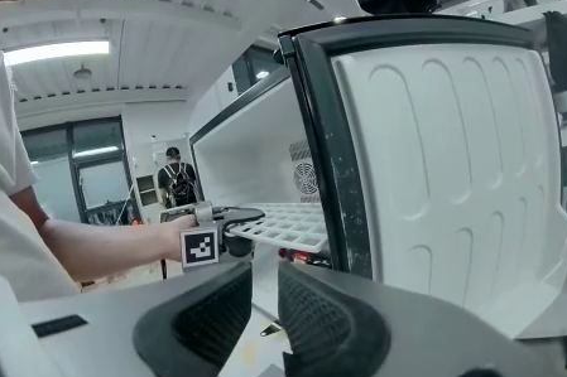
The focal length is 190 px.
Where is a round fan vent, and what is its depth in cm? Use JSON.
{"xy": [303, 172], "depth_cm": 47.6}
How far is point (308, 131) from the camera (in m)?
0.16
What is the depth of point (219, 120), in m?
0.36
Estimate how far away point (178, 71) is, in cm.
264.6
